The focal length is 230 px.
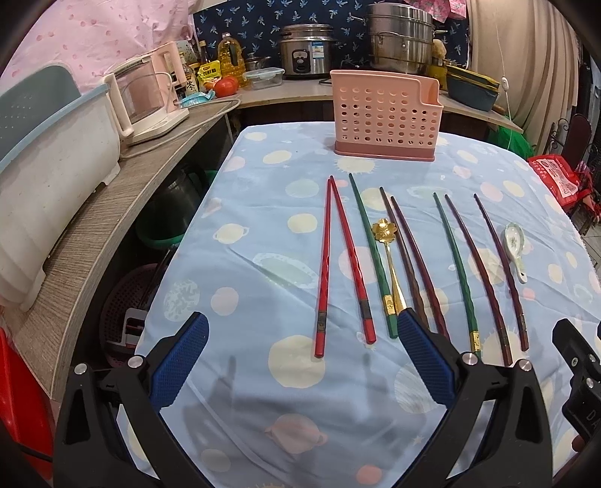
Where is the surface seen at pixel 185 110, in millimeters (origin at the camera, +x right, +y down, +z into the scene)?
(-298, -344, 469)

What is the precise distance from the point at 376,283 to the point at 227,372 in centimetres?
15.8

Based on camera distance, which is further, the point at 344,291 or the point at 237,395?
the point at 344,291

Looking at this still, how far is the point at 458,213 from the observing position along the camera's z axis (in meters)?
0.257

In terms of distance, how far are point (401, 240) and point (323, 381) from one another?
167mm

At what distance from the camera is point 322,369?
16.4 cm

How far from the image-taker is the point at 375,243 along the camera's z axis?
23.9 cm

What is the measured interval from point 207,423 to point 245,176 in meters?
0.344

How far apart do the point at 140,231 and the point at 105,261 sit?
0.421 metres

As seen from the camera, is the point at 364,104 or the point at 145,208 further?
the point at 145,208

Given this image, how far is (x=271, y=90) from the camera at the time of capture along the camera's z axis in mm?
691

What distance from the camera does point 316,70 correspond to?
2.461 feet

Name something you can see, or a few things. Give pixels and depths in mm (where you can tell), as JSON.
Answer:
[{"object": "dish rack", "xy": [49, 158]}, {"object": "gold flower spoon", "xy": [387, 259], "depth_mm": 229}, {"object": "blue dotted cloth", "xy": [263, 233], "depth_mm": 270}, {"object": "white ceramic spoon", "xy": [515, 252]}, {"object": "steel pot", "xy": [400, 41]}, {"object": "rice cooker", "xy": [306, 51], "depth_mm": 679}]

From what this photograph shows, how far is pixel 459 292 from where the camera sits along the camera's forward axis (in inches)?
7.50

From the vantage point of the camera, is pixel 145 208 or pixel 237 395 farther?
pixel 145 208

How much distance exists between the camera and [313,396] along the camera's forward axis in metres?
0.149

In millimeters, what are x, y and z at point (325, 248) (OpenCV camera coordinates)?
(26, 5, 243)

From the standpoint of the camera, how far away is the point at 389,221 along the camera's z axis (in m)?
0.263
